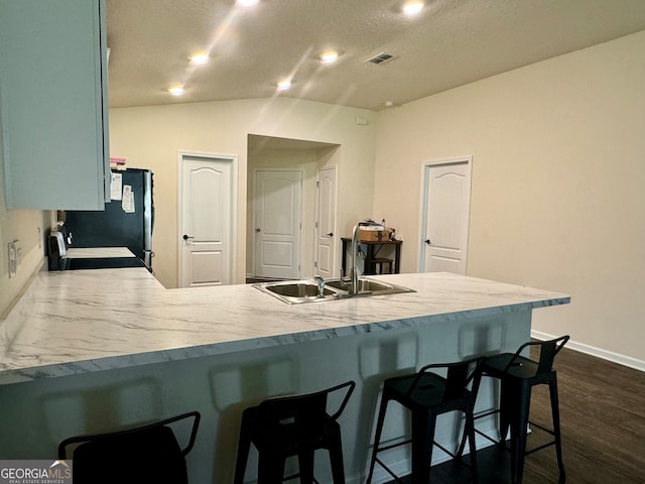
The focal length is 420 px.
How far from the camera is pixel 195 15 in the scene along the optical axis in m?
2.76

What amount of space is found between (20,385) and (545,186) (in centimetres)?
441

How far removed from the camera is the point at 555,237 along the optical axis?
4117 millimetres

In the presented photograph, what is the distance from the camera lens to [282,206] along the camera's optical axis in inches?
297

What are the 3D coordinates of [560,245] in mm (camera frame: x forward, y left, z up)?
(4070, -2320, -34)

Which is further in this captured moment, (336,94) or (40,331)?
(336,94)

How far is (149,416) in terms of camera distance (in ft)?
4.91

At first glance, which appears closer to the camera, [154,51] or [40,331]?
[40,331]

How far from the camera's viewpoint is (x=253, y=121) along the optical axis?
5.70 meters

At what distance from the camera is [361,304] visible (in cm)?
189

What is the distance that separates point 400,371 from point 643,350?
278 cm

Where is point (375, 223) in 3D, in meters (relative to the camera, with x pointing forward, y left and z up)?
(6.16, -0.78, 0.27)

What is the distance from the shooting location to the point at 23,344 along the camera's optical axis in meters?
1.26

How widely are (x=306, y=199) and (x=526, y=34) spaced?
444cm

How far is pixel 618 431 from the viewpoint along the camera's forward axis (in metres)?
2.57

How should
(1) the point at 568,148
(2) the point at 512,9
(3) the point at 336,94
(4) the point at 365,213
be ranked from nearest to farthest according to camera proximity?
(2) the point at 512,9 → (1) the point at 568,148 → (3) the point at 336,94 → (4) the point at 365,213

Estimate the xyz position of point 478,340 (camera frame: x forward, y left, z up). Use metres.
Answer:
(2.27, -0.84, -0.53)

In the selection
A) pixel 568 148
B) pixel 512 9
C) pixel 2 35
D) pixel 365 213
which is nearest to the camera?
pixel 2 35

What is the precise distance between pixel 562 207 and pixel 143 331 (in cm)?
399

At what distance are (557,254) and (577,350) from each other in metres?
0.92

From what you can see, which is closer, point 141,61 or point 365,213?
point 141,61

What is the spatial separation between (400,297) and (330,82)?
11.9 feet

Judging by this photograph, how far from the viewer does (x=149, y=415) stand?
1.50 metres
